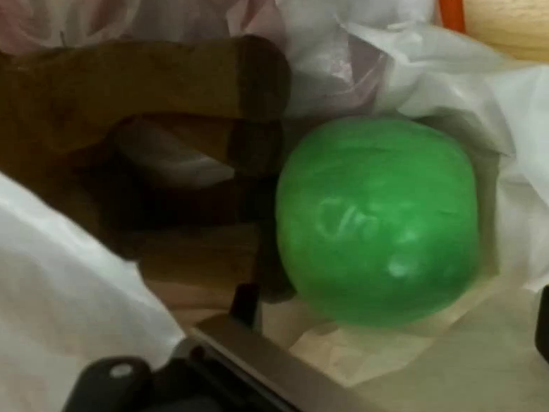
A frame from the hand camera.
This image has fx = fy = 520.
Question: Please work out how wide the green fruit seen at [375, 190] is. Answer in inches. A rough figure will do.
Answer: approximately 3 inches

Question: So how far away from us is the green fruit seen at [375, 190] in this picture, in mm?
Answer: approximately 164 millimeters

